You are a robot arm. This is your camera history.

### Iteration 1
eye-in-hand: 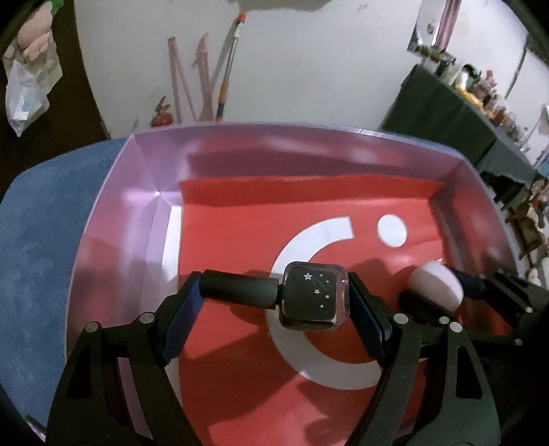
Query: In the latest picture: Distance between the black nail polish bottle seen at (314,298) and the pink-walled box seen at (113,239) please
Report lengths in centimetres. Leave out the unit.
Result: 12.3

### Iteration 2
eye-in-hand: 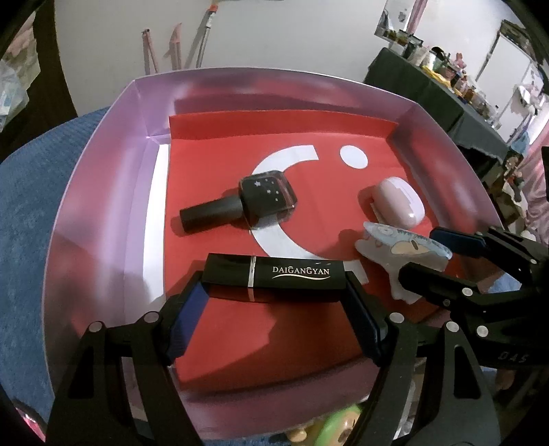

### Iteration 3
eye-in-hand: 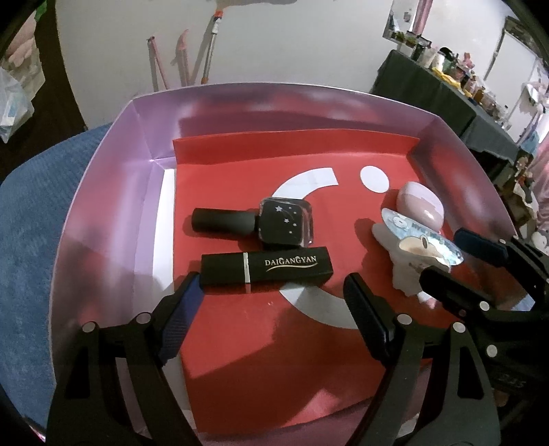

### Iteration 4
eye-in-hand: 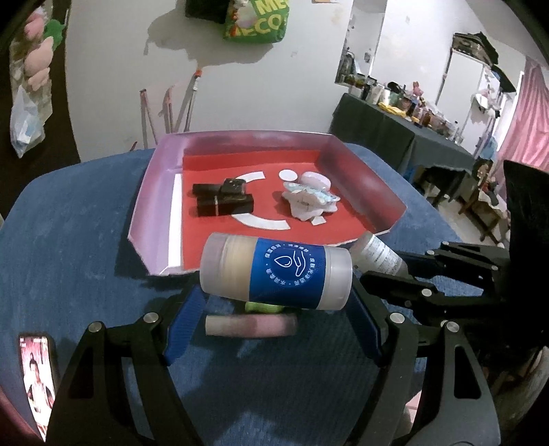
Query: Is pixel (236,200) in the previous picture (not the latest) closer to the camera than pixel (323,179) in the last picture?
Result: Yes

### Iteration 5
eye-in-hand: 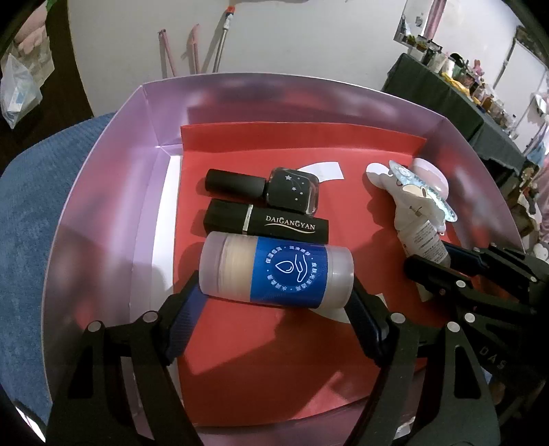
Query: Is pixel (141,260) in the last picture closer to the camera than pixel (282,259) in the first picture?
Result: Yes
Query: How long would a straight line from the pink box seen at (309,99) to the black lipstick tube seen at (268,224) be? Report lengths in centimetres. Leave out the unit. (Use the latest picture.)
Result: 11.2
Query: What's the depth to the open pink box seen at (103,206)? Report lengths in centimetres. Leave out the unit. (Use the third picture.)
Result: 9.6
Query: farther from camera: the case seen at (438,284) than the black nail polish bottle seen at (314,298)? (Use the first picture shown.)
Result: Yes
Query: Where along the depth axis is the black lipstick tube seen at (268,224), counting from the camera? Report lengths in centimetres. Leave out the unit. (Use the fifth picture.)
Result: 12.3
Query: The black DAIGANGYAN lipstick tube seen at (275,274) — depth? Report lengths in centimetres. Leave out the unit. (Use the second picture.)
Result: 10.3
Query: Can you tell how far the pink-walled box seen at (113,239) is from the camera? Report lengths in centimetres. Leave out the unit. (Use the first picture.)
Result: 10.5
